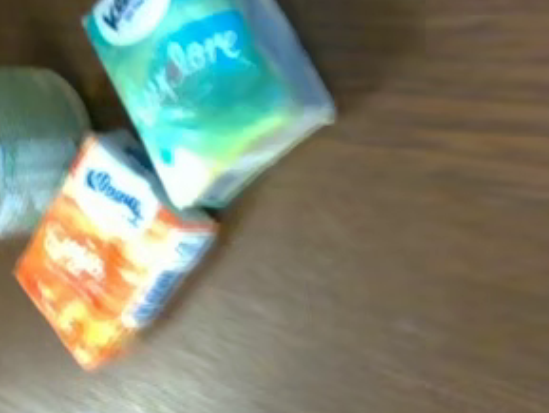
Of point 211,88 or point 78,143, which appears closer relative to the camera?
point 211,88

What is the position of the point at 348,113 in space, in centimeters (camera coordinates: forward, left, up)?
(19.1, -2.1, 2.8)

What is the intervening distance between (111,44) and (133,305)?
0.09m

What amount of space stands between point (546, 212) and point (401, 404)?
0.229 feet

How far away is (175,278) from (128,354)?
0.05 meters

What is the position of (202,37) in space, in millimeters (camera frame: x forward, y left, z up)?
(175, 21, 48)

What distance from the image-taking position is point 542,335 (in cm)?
17.2

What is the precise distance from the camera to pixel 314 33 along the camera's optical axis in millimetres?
193

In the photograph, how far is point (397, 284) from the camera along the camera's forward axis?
7.45 inches

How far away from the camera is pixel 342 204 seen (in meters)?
0.20

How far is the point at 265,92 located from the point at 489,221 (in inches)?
2.73

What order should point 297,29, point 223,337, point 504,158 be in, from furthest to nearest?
point 223,337 → point 297,29 → point 504,158

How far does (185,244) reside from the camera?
0.20m

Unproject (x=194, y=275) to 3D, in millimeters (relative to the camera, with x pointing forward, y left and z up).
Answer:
(225, 30, -25)

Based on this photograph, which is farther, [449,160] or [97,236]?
[97,236]

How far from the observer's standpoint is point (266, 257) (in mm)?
210

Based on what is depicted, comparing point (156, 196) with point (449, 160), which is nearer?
point (449, 160)

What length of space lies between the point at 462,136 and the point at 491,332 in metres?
0.05

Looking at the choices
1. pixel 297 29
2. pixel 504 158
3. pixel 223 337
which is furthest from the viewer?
pixel 223 337

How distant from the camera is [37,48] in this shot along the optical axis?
252 millimetres

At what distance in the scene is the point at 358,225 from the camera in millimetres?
193

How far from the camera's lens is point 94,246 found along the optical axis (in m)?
0.21

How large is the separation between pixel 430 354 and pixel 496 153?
0.197 ft
